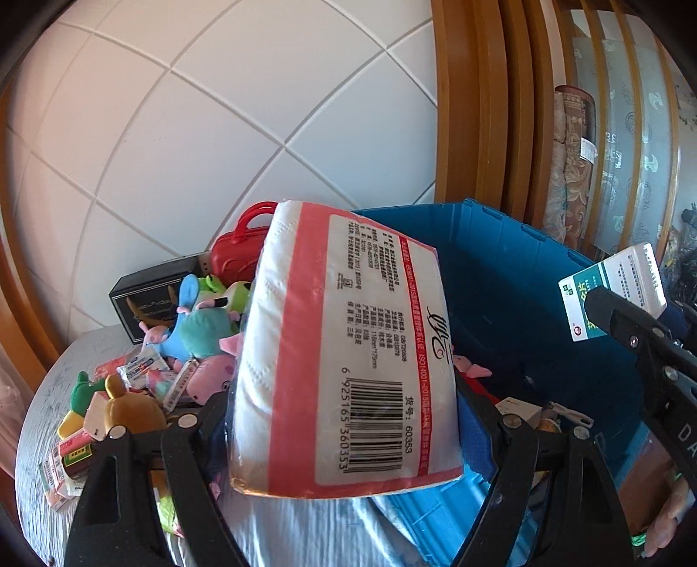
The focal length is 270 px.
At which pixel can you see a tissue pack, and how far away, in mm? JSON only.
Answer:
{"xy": [349, 349], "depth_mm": 83}

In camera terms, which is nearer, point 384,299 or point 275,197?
point 384,299

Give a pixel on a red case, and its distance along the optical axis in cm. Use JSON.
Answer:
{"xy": [240, 249], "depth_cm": 54.7}

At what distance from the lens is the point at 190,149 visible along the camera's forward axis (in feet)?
1.676

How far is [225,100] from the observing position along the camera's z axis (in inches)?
18.66

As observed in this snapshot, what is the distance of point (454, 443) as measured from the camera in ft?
0.270

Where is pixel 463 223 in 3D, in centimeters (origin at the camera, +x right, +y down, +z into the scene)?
(26.9, -16.5, 56.3)

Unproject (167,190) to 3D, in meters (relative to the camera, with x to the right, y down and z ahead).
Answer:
(-0.466, -0.271, 0.541)

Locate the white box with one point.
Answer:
(610, 284)

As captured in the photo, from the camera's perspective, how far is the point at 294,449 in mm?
65

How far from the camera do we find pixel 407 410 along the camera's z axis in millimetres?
81

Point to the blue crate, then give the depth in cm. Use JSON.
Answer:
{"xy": [514, 284], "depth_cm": 45.3}

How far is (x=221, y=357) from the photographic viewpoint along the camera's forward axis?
1.311ft

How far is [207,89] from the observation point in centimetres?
44.0

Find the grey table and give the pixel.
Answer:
(44, 415)

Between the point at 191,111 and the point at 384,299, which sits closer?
the point at 384,299

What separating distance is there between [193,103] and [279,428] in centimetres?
72.9

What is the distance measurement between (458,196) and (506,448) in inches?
29.50

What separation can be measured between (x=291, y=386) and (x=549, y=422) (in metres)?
0.437

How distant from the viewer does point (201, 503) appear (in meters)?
0.041

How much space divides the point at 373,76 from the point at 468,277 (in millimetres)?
582

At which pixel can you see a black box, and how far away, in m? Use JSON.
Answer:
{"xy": [148, 301], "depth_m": 0.544}

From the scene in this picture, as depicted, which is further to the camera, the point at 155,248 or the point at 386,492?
the point at 155,248
